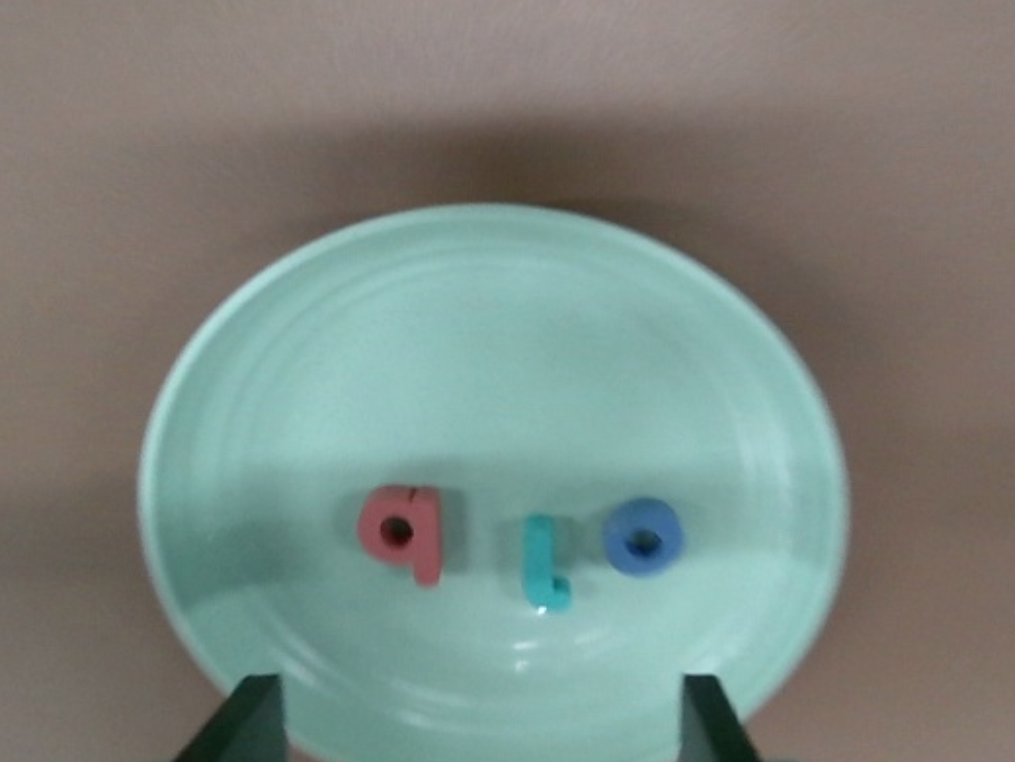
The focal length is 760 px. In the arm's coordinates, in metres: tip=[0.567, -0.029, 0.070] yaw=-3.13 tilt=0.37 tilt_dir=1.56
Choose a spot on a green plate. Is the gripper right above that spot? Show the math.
Green plate: at (522, 360)
Where the gripper would land: (498, 505)
Error right in the picture ≈ 0.008 m
Error up in the picture ≈ 0.048 m
Picture right, in the arm's axes = (cos(yaw), sin(yaw)) = (cos(-3.13), sin(-3.13)) = (-1.000, -0.012)
Picture up, in the arm's axes = (-sin(yaw), cos(yaw)) = (0.012, -1.000)
Move = error right * picture right + error up * picture up = 0.008 * (-1.000, -0.012) + 0.048 * (0.012, -1.000) = (-0.007, -0.048) m
New position = tip + move = (0.567, -0.029) + (-0.007, -0.048) = (0.560, -0.077) m
Length of the move = sqrt((-0.007)^2 + (-0.048)^2) = 0.049 m
Lined up (within 0.02 m)? 0.049 >= 0.02, so no
